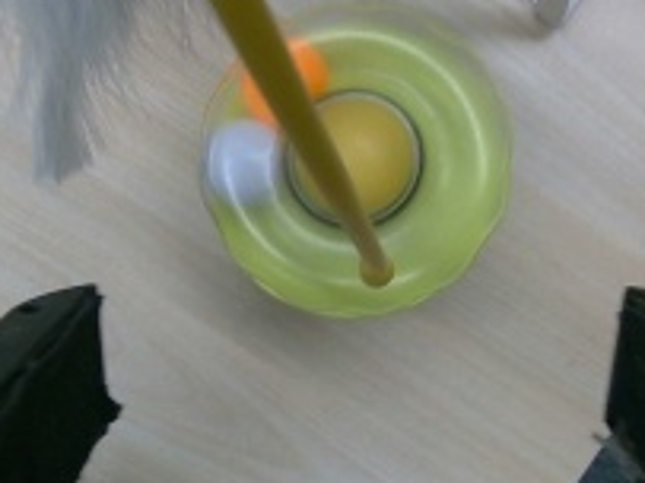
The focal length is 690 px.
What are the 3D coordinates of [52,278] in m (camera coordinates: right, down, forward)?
(-0.095, 0.013, 0.237)

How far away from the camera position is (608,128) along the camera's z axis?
9.86 inches

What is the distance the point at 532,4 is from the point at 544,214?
0.073m

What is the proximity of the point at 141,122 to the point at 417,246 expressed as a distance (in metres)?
0.111

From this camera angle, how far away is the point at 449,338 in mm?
247

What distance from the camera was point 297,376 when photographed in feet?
0.798

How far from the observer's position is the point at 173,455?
0.790 feet

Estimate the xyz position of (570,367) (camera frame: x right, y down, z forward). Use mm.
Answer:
(90, 46, 251)

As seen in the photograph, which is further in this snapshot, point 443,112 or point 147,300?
point 147,300

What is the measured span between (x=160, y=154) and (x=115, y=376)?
3.13 inches

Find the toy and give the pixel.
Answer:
[357,166]

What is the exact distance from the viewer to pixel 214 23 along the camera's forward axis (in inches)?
9.44

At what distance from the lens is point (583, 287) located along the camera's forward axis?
0.251 m

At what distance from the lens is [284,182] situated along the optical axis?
0.181m

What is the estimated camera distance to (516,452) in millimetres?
250

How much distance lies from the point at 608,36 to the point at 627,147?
0.039 metres

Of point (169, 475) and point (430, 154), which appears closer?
point (430, 154)
